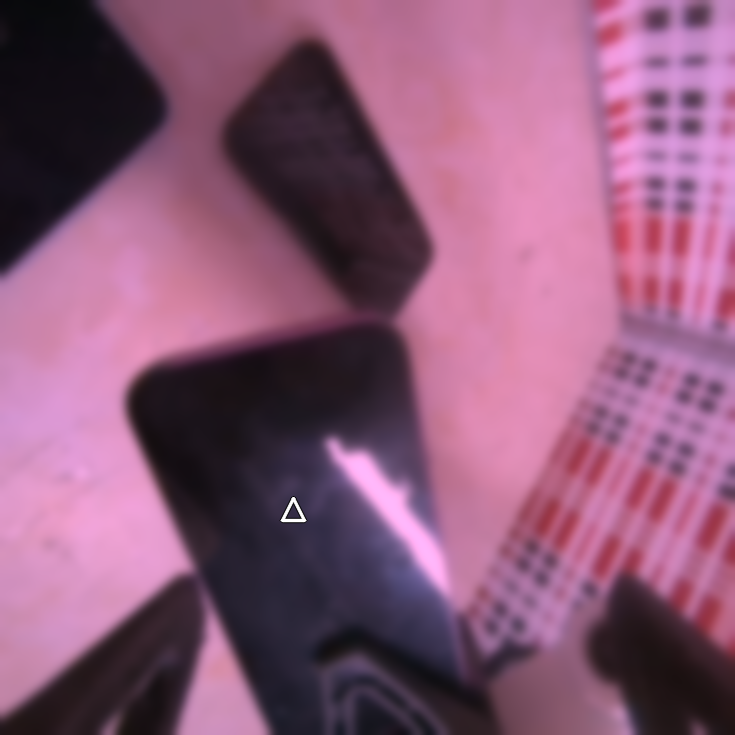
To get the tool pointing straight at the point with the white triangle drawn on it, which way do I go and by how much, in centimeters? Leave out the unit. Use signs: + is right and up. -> (-2.8, 0.7)
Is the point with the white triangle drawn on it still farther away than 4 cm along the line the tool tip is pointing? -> No.
